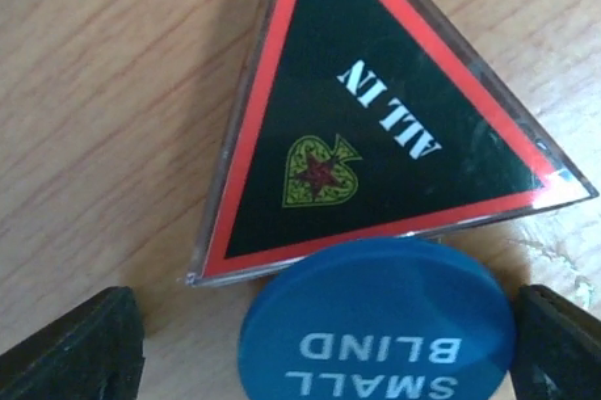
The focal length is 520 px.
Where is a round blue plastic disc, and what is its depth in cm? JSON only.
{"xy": [382, 339], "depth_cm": 8.5}
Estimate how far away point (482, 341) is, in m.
0.09
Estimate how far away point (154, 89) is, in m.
0.09
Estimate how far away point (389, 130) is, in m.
0.08
